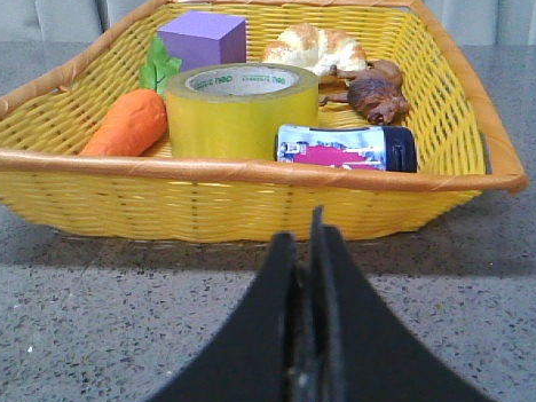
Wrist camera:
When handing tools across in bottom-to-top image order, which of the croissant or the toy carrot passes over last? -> the croissant
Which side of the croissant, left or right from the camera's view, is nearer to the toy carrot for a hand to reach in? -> left
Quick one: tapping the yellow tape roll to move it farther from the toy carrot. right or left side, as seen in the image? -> left
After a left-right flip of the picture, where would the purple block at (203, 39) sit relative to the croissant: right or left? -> right
